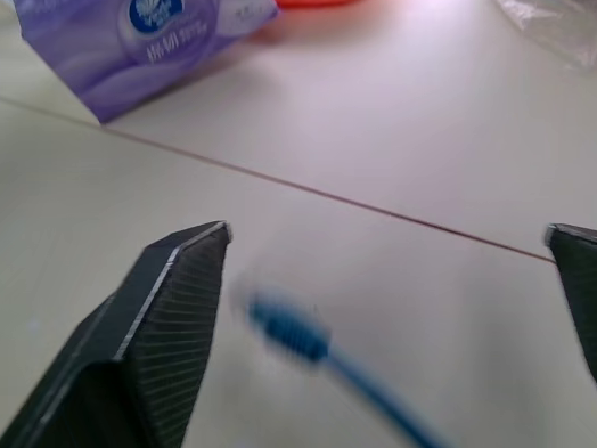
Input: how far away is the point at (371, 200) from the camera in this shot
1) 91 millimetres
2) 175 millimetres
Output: 2
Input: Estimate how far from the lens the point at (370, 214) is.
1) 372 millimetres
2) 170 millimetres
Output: 2
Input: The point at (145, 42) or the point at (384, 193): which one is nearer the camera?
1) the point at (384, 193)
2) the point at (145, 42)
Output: 1
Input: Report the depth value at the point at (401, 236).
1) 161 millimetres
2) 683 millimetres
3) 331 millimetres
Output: 1
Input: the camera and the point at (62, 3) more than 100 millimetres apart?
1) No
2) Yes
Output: 2
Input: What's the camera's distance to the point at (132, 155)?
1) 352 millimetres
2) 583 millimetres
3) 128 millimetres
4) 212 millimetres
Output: 4
